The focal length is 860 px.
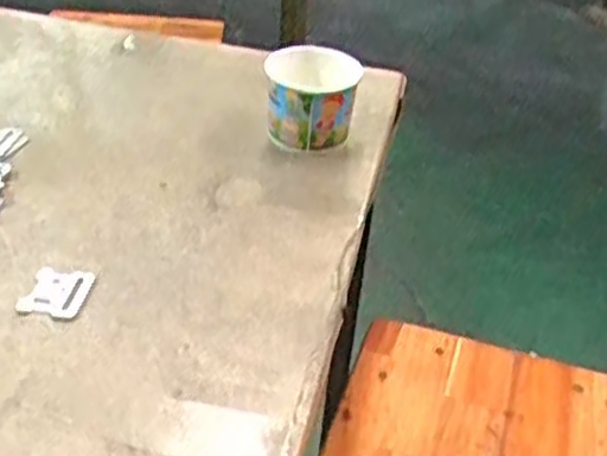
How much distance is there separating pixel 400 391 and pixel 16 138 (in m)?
0.428

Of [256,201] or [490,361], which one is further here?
[490,361]

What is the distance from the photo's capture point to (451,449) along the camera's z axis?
2.499 ft

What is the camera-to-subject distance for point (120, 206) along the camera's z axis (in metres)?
0.747

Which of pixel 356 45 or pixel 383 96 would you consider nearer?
pixel 383 96

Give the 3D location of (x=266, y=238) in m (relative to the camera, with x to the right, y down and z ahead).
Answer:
(-0.031, 0.008, 0.727)

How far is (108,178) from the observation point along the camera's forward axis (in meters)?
0.782

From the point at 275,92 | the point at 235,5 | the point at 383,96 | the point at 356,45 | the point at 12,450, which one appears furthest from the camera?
the point at 356,45

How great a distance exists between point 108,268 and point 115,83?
0.318 metres

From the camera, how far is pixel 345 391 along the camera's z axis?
806 millimetres

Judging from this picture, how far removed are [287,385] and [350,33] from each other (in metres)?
2.374

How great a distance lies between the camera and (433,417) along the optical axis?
2.590 feet

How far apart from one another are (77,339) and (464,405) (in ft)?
1.230

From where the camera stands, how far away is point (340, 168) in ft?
2.677

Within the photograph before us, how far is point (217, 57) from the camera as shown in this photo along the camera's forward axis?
97.8 centimetres

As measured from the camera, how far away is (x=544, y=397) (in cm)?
80.9

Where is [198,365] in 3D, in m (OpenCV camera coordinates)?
(-0.073, 0.095, 0.602)

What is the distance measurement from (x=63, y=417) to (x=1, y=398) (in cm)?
4.4

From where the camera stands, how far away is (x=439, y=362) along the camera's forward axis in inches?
33.38

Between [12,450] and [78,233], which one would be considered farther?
[78,233]

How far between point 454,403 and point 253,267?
0.253 metres

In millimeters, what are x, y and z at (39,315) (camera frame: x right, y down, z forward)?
(-191, 63, 631)

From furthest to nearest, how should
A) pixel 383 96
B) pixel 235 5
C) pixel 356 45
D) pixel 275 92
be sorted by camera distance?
1. pixel 356 45
2. pixel 235 5
3. pixel 383 96
4. pixel 275 92
